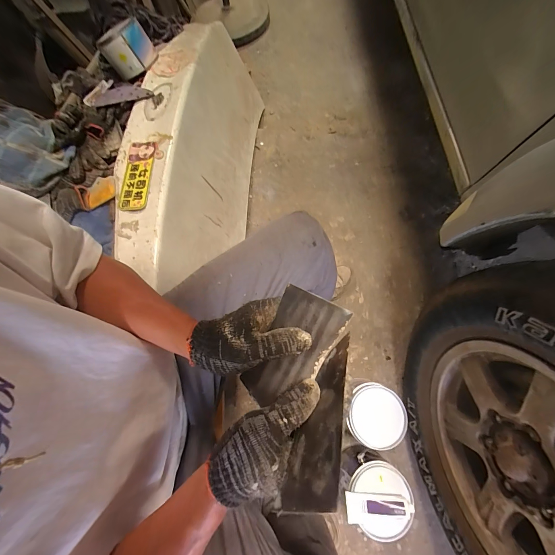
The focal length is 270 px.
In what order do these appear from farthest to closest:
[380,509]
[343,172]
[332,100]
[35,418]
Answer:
[332,100], [343,172], [380,509], [35,418]

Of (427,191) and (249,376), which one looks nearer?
(249,376)

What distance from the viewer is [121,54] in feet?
1.952

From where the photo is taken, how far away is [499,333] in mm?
461

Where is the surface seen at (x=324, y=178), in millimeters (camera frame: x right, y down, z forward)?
(180, -384, 1033)

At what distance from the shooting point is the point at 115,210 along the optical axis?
1.827 feet

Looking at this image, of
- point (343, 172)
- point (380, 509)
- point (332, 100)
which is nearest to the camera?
point (380, 509)

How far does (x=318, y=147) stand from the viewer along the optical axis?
106.5cm

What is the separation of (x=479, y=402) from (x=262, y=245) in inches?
21.74

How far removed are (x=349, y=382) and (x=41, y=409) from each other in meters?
0.254

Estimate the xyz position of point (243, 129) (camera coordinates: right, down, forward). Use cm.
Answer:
(-11.8, -51.4, 92.7)

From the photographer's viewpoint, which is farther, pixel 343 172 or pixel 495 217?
pixel 343 172

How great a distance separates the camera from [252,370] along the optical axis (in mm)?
277

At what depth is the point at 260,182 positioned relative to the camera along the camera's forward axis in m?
1.025

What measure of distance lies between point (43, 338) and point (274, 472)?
224mm

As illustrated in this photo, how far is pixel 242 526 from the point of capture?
0.366 metres

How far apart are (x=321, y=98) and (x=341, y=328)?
1196mm

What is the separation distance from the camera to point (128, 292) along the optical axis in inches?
12.80

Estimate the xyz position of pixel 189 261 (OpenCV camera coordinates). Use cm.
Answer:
(-20.8, -3.9, 63.1)

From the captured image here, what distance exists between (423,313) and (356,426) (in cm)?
33.1

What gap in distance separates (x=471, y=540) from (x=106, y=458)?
2.454ft

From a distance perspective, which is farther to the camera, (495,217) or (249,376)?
(495,217)

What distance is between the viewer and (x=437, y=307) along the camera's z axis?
0.611 metres
